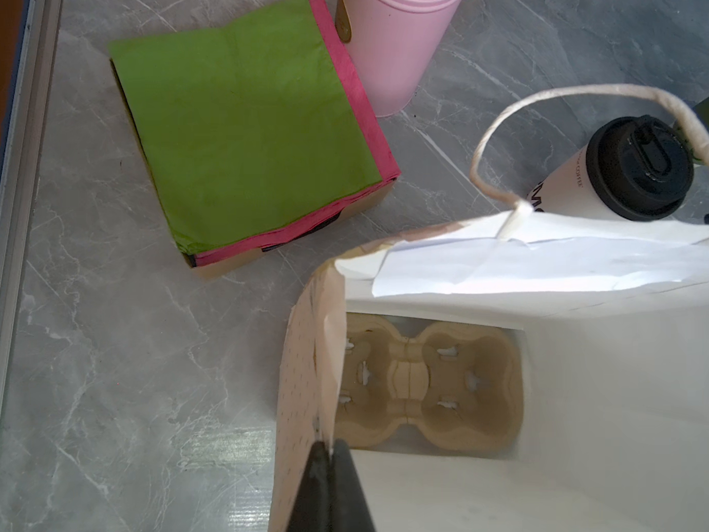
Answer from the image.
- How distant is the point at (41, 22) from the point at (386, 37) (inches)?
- 15.7 in
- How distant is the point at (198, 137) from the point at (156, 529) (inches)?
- 13.1 in
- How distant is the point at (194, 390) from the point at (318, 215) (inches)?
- 7.7 in
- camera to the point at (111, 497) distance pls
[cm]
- 29.3 cm
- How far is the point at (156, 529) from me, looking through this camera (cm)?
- 29.6 cm
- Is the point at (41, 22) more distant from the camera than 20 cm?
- yes
